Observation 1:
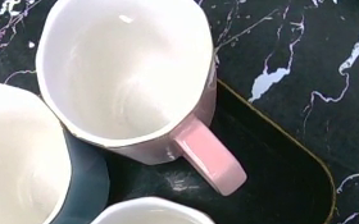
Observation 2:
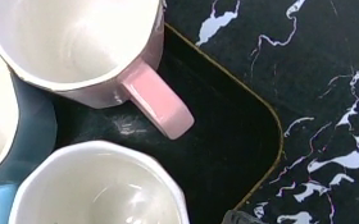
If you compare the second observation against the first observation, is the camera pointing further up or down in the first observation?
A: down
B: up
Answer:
B
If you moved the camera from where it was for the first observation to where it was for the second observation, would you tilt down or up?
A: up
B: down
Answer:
B
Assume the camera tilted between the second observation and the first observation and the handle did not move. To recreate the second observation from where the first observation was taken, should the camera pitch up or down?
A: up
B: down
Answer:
B
